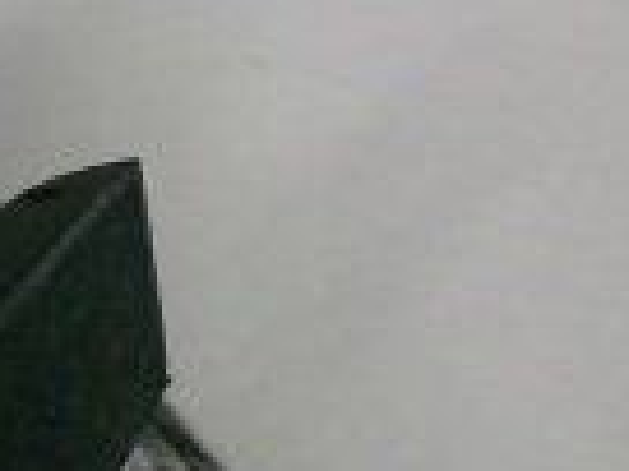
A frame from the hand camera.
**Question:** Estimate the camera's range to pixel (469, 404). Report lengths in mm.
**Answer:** approximately 261 millimetres

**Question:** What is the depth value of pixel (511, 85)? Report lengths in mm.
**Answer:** approximately 299 millimetres

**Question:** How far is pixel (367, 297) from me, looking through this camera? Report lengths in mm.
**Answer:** approximately 275 millimetres

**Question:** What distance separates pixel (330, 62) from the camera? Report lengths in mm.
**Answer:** approximately 307 millimetres

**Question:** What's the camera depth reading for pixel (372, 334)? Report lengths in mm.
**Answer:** approximately 271 millimetres

